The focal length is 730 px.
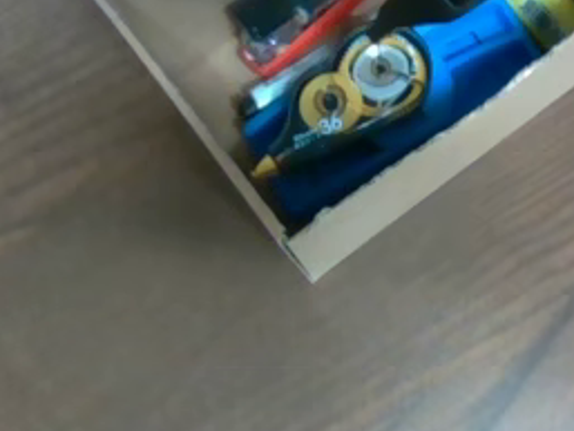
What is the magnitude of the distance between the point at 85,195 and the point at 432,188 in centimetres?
17.6

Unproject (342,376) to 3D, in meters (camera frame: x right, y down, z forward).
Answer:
(0.027, 0.077, 0.342)

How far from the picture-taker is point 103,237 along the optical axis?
37.8 cm

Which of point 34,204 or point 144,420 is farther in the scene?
point 34,204

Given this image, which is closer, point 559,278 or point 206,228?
point 559,278

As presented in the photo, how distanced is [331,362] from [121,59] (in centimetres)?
19.5

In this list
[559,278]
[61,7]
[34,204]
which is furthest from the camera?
[61,7]

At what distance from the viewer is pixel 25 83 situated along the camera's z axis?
40.7cm

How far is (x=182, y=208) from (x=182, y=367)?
7.9 cm

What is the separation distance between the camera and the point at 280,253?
36.2cm

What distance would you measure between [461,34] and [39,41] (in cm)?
22.4

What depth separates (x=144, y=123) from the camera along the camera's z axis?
1.280ft

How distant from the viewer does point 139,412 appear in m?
0.354

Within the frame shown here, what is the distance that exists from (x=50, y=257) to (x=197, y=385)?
10.1 centimetres

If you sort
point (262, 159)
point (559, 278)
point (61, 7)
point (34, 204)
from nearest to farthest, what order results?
point (559, 278), point (262, 159), point (34, 204), point (61, 7)

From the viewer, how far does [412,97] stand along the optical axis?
33.2 centimetres

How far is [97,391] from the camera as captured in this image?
0.359 meters

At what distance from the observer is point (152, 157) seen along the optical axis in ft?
1.263

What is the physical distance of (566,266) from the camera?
0.338m

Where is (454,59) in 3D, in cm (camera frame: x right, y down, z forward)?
(8.0, -7.4, 34.5)

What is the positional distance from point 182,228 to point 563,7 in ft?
0.709

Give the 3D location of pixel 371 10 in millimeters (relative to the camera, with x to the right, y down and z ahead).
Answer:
(45, -106, 381)

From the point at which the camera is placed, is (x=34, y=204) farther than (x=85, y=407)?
Yes
